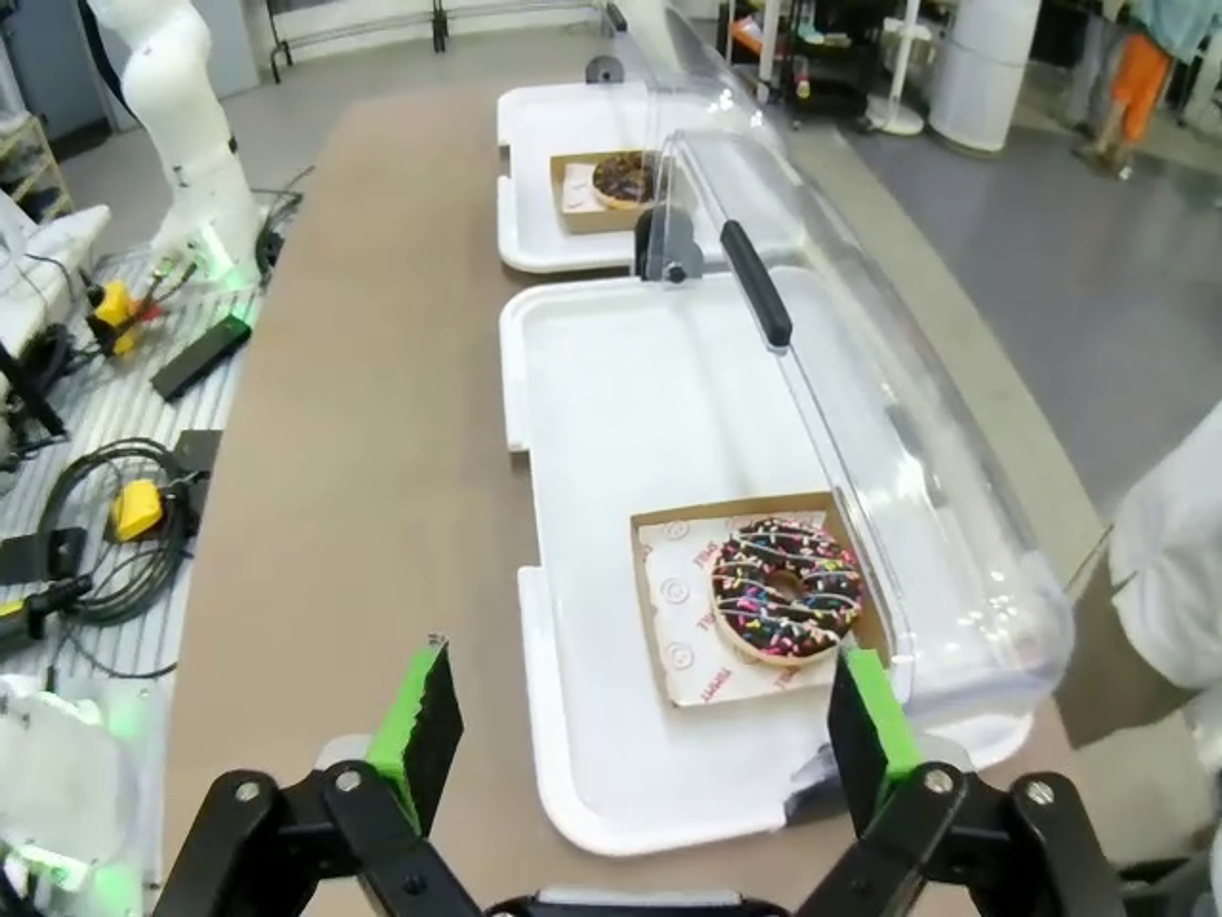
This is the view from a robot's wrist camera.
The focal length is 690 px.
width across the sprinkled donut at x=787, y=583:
9.2 centimeters
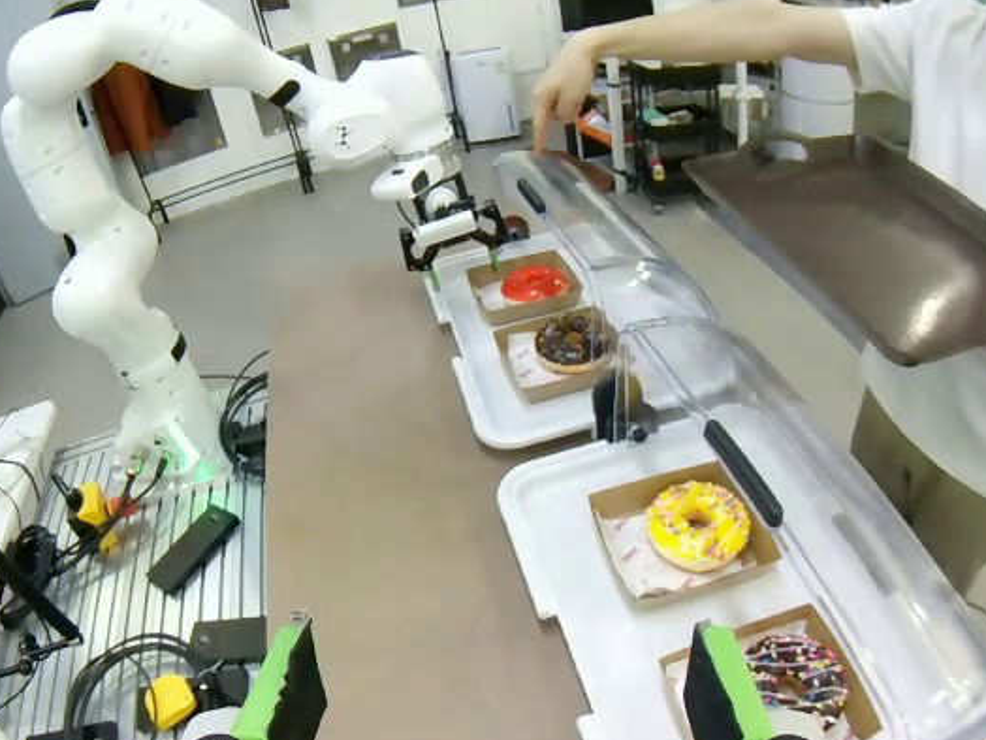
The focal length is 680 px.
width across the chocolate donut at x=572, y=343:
8.9 centimeters
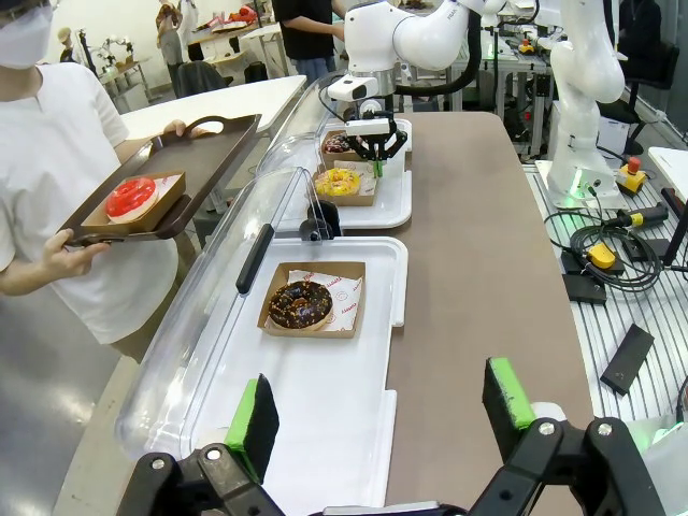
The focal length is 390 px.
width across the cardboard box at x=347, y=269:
14.9 centimeters
